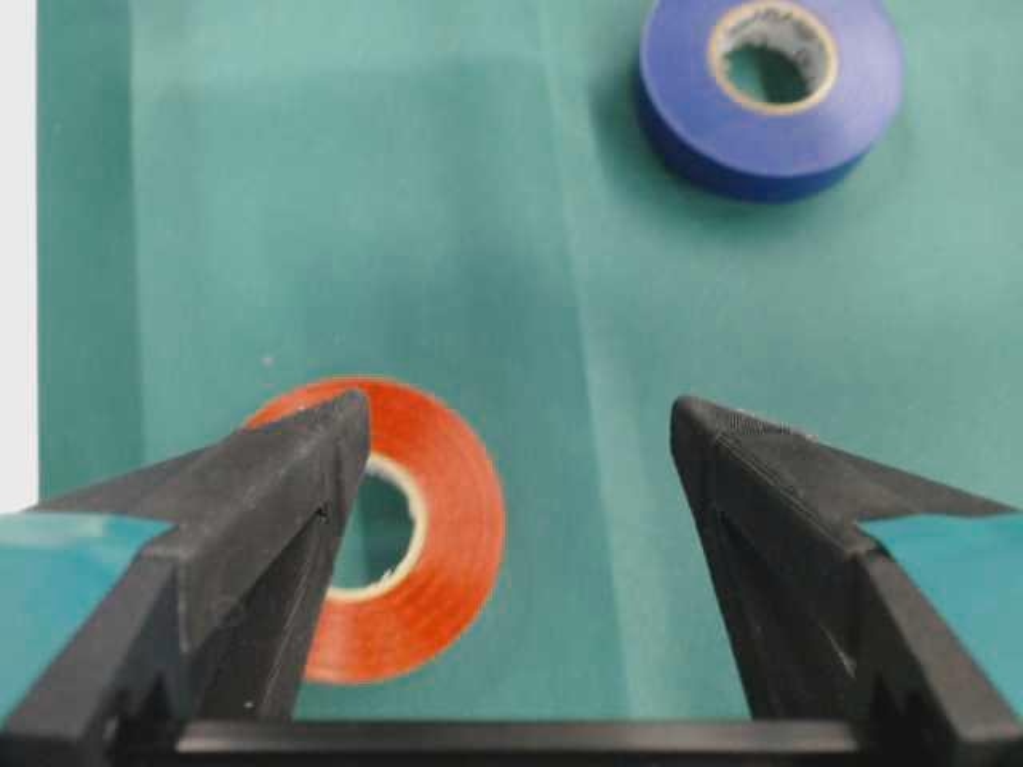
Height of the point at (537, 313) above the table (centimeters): 0.0
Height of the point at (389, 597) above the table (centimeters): 1.7
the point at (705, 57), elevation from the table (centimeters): 1.9
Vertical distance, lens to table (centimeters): 26.8
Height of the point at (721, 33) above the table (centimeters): 1.9
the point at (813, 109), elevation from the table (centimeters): 1.9
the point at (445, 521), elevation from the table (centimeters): 1.7
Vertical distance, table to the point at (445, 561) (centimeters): 1.7
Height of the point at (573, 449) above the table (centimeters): 0.0
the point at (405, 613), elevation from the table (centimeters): 1.7
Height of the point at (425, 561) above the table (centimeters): 1.7
